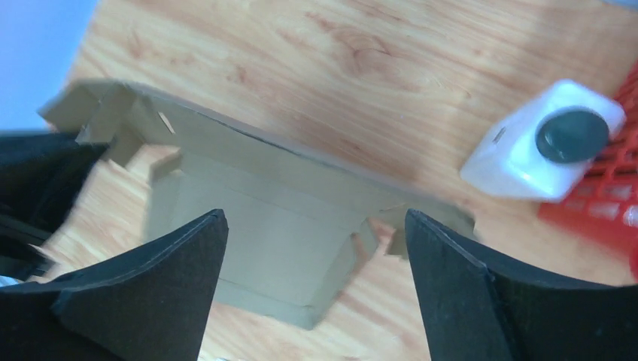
To place the cardboard box located at x=266, y=199 at the white bottle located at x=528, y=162, the robot would have to move it horizontally to the right in the image.
Left/right direction to push the cardboard box located at x=266, y=199 to the dark cap located at x=572, y=135: right.
The side of the image the cardboard box located at x=266, y=199 must move toward to reach the red basket located at x=596, y=212 is the right.
